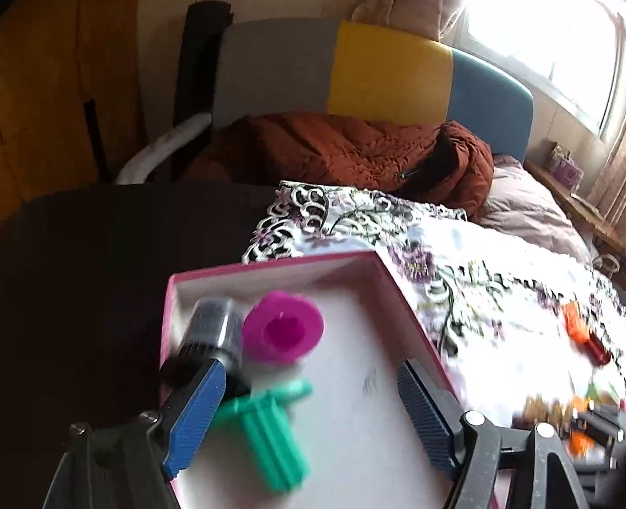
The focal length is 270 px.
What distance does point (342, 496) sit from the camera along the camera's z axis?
0.400 feet

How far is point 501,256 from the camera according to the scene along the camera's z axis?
1.123 ft

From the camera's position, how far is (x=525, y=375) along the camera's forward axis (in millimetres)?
198

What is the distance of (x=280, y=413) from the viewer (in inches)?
5.37

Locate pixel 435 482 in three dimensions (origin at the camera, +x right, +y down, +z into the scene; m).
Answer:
(0.088, 0.156, 0.126)

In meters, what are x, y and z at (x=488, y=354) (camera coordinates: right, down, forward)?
(0.172, 0.092, 0.213)

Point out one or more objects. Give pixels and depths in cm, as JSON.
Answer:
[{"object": "brown jacket", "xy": [352, 154], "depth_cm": 61.2}, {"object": "magenta flared cup", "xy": [282, 328], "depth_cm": 19.0}, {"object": "pink-walled tray", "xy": [407, 313], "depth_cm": 20.8}]

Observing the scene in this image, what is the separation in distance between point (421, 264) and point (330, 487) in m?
0.250

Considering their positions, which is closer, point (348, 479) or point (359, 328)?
point (348, 479)

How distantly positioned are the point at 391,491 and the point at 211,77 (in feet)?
3.583

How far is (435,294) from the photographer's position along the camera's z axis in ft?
0.875

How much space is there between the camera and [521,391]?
184 mm

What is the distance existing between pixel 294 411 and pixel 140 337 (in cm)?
14.8

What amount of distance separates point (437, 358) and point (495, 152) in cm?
93.3

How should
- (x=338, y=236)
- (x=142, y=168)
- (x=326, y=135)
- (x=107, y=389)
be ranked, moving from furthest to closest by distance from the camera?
1. (x=326, y=135)
2. (x=142, y=168)
3. (x=338, y=236)
4. (x=107, y=389)

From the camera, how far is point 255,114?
0.786m

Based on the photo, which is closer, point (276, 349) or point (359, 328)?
point (276, 349)

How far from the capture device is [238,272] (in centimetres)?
22.5
